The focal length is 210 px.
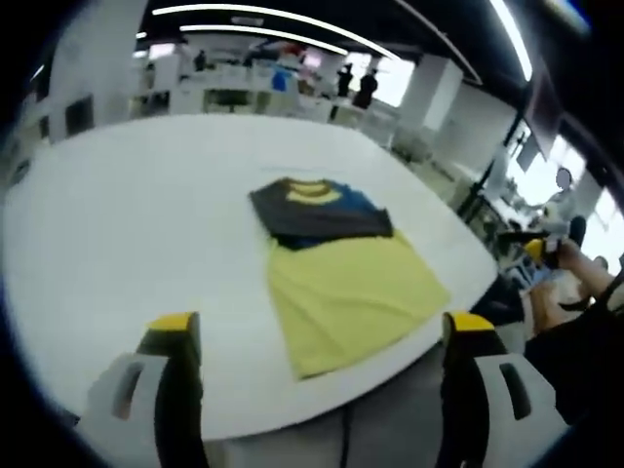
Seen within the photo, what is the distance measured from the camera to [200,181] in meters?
0.436

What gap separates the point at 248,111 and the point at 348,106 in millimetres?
1624

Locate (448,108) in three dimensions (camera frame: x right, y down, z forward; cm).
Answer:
(294.0, -271.5, 345.2)

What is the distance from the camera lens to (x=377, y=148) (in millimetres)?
1077

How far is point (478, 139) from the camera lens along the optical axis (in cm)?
336.1

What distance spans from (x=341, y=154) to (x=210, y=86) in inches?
75.21

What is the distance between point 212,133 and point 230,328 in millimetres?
720

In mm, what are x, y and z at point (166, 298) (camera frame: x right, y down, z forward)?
(-223, 103, 227)

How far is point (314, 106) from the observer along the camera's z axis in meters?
2.234

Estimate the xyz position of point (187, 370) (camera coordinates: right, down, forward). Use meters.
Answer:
(-0.056, 0.060, 0.059)

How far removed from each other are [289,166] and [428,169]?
4.613 m

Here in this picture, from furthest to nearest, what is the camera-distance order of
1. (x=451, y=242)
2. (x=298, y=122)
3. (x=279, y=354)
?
(x=298, y=122)
(x=451, y=242)
(x=279, y=354)

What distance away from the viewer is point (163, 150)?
494 millimetres

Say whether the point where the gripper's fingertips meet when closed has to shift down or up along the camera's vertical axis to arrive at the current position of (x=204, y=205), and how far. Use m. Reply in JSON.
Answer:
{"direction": "up", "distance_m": 0.099}

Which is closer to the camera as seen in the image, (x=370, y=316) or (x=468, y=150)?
(x=370, y=316)

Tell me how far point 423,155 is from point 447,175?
5.890ft

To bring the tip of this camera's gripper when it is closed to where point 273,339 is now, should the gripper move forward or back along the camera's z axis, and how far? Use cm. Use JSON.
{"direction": "forward", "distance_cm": 12.2}

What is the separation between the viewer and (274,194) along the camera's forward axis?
0.476m

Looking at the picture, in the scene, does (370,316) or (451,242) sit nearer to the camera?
(370,316)

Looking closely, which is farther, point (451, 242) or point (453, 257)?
point (451, 242)

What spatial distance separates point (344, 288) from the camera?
341 mm

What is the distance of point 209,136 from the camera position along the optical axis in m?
0.629

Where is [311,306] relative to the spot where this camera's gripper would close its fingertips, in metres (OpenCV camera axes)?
(-0.010, 0.068, 0.173)

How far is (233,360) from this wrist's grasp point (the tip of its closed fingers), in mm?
178

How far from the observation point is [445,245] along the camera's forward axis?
1.805ft

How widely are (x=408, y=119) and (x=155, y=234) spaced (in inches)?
191.71

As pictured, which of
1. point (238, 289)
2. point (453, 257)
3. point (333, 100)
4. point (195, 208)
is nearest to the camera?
point (238, 289)
